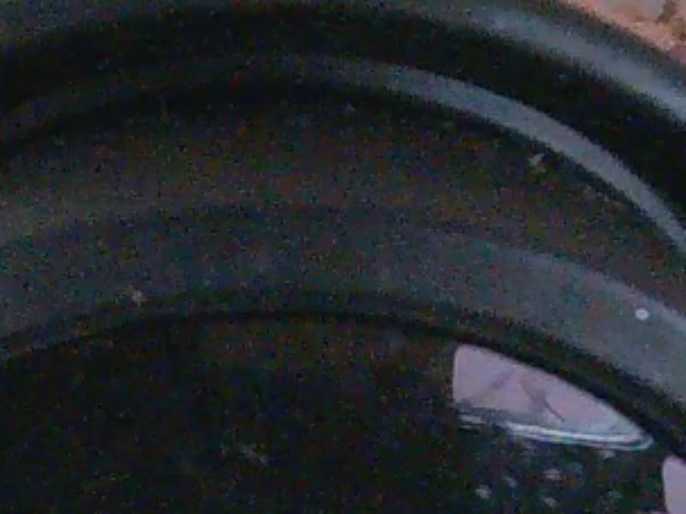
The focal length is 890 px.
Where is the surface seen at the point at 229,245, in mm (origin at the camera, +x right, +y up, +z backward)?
(-6, 1, -50)

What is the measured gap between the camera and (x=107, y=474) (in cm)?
5.5

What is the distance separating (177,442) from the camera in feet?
0.179

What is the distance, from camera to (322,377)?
0.177 feet

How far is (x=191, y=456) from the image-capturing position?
55 millimetres

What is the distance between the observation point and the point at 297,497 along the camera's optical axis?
0.057 m

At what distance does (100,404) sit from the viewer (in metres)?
0.053

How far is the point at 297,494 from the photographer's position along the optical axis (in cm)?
5.7

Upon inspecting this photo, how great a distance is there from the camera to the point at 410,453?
0.185 feet

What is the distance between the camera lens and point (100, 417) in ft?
0.176

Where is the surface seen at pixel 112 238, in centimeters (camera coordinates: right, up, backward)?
(-1.3, 0.1, -5.0)
